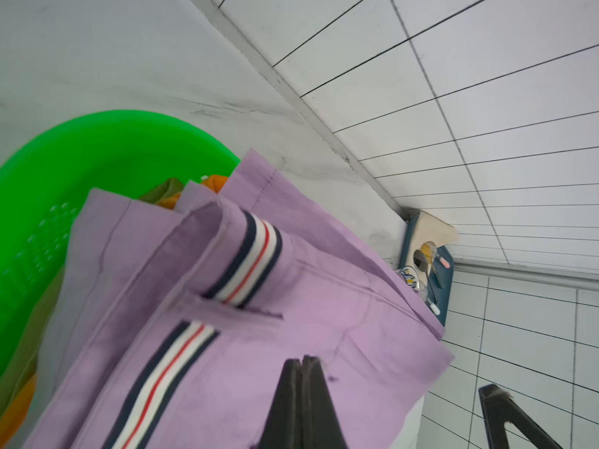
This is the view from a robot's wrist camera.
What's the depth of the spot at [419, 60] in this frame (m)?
0.246 m

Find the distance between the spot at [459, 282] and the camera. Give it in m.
0.759 m

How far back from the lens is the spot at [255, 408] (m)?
0.120 m

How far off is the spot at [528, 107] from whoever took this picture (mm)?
264 mm

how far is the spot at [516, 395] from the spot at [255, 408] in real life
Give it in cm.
77.9 cm

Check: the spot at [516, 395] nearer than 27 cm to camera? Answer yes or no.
no

